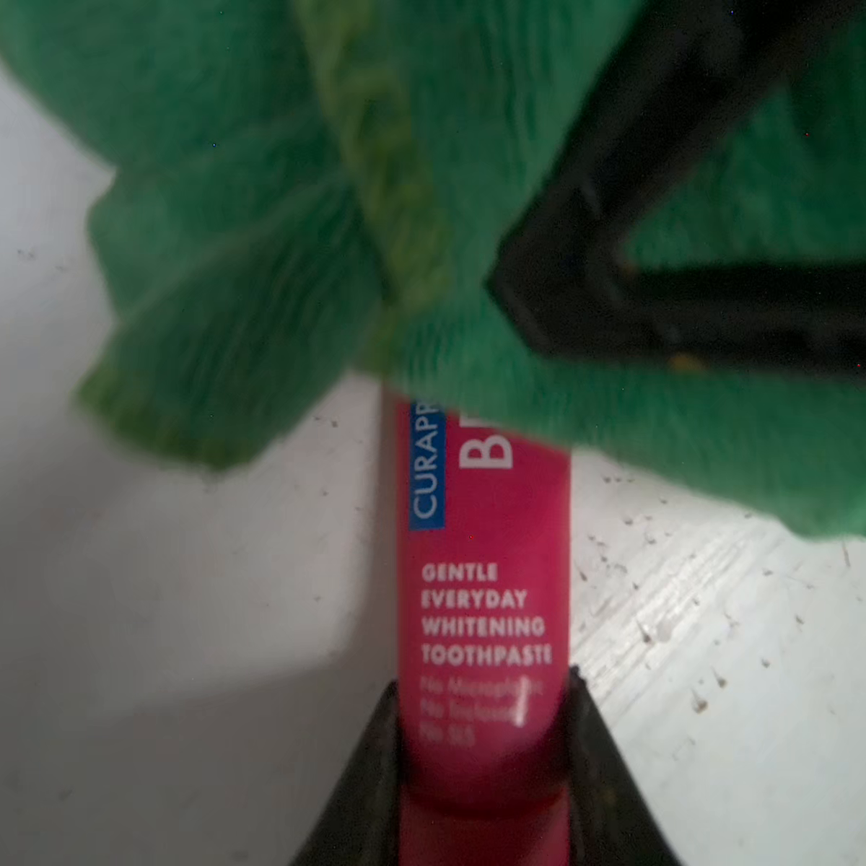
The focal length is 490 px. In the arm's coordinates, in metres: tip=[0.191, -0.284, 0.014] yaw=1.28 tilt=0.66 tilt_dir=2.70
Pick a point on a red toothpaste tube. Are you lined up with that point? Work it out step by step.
Red toothpaste tube: pixel (483, 585)
Where the gripper would land if lowered vertically: (477, 699)
Gap right in the picture ~ -0.001 m
Gap up in the picture ~ 0.022 m
Picture right, in the arm's axes = (cos(yaw), sin(yaw)) = (cos(1.28), sin(1.28)) = (0.287, 0.958)
Picture up, in the arm's axes = (-sin(yaw), cos(yaw)) = (-0.958, 0.287)
Move = gap right * picture right + gap up * picture up = -0.001 * (0.287, 0.958) + 0.022 * (-0.958, 0.287) = (-0.021, 0.005) m
New position = tip + move = (0.191, -0.284) + (-0.021, 0.005) = (0.170, -0.279) m
Distance to move = sqrt((-0.021)**2 + 0.005**2) = 0.022 m
Lined up (within 0.02 m)? 0.022 >= 0.02, so no
